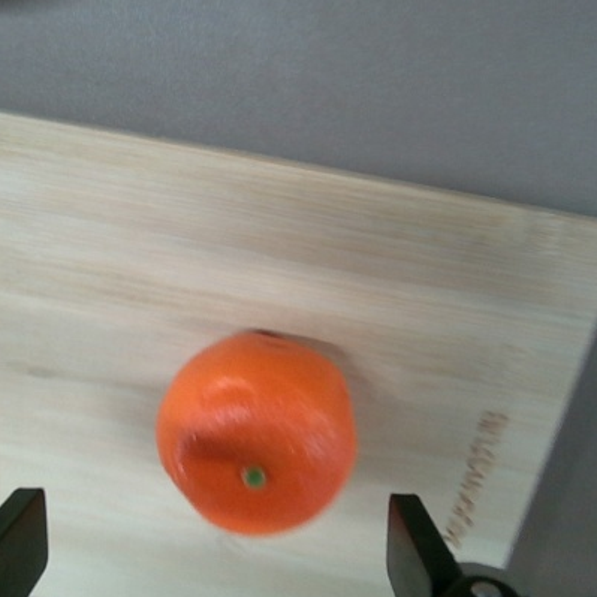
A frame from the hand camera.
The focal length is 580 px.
How far is the wooden board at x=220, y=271 from my fingertips? Answer: around 4.1 inches
